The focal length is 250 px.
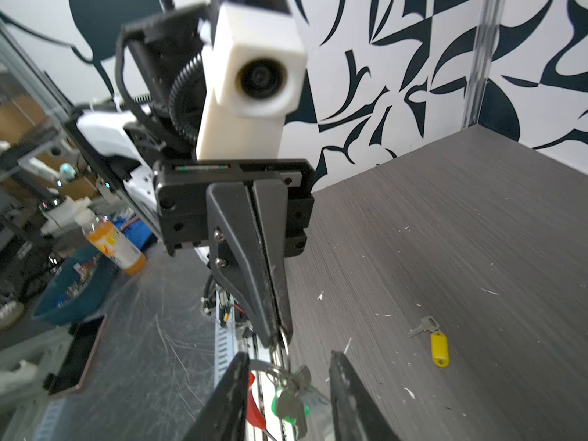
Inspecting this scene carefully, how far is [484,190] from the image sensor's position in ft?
1.887

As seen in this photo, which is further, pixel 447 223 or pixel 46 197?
pixel 46 197

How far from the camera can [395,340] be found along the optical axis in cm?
41.0

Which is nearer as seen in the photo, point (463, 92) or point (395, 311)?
point (395, 311)

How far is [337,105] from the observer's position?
689mm

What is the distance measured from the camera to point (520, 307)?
1.296ft

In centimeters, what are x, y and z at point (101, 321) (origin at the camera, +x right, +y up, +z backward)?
(-47.8, -23.5, -60.4)

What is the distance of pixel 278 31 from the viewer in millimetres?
93

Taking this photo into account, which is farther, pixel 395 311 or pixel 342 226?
pixel 342 226

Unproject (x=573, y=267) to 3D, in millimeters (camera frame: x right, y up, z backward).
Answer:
(463, -73, -415)

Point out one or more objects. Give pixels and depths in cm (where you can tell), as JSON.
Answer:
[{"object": "keyring", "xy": [258, 364]}, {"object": "green tag", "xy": [277, 404]}, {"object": "yellow tag", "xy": [436, 344], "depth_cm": 38.6}, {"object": "blue bowl", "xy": [68, 290]}, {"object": "orange bottle", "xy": [114, 244], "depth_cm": 64.9}]

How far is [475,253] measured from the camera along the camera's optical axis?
47.6 centimetres

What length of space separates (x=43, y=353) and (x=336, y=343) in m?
0.715

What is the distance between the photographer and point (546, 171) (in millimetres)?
566

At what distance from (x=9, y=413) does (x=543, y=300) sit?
1.037 metres

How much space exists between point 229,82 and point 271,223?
0.067 metres

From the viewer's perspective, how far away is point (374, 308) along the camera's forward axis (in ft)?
1.498

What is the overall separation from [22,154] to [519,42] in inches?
46.95
